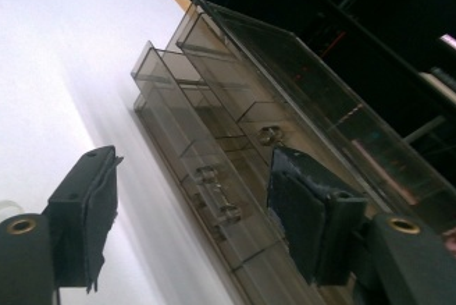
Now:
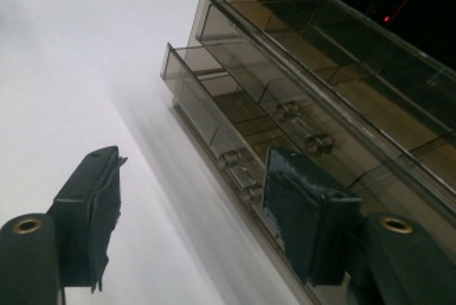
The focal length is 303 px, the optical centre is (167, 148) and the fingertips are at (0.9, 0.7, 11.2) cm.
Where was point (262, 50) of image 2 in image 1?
[251, 71]
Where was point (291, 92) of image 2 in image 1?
[274, 117]
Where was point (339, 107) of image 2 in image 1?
[324, 140]
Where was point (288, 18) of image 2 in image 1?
[259, 47]
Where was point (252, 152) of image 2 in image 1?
[233, 168]
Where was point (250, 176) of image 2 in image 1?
[226, 195]
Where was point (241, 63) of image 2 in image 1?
[217, 81]
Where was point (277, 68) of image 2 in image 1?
[265, 91]
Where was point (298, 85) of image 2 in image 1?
[284, 111]
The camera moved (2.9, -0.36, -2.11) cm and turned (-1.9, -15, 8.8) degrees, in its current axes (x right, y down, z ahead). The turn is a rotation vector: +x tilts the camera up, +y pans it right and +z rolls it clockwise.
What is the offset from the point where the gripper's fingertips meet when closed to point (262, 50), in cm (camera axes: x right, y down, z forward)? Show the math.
In image 1: (251, 71)
Lens distortion: small
Without the rotation = (251, 71) rotated by (1.9, 15, -8.8) degrees = (330, 31)
Shift in x = 330 - 262 = 68 px
Pixels from centre = 330 - 167 = 163 px
Depth = (focal length × move right - pixels from centre × move ahead) / shift = (303 × 2.9 - 163 × (-2.11)) / 68 = (878.7 - (-343.93)) / 68 = 1222.63 / 68 = 18.0 cm
Right of the camera = (x - centre x) × depth / focal length = (262 - 167) × 18.0 / 303 = 5.6 cm
Down from the camera = (y - centre y) × depth / focal length = (50 - 148) × 18.0 / 303 = -5.8 cm
Offset = (right, down, depth) - fingertips = (5.6, -5.8, 18.0) - (0.9, 0.7, 11.2) = (4.7, -6.5, 6.8) cm
If I closed now, would that point be between the fingertips? no
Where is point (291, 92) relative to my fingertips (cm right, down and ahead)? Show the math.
In image 1: (274, 117)
Lens distortion: small
Without the rotation = (274, 117) rotated by (1.9, 15, -8.8) degrees = (367, 77)
Shift in x = 367 - 291 = 76 px
Pixels from centre = 367 - 167 = 200 px
Depth = (focal length × move right - pixels from centre × move ahead) / shift = (303 × 2.9 - 200 × (-2.11)) / 76 = (878.7 - (-422)) / 76 = 1300.7 / 76 = 17.1 cm
Right of the camera = (x - centre x) × depth / focal length = (291 - 167) × 17.1 / 303 = 7.0 cm
Down from the camera = (y - centre y) × depth / focal length = (92 - 148) × 17.1 / 303 = -3.2 cm
Offset = (right, down, depth) - fingertips = (7.0, -3.2, 17.1) - (0.9, 0.7, 11.2) = (6.1, -3.9, 5.9) cm
If I closed now, would that point be between the fingertips? no
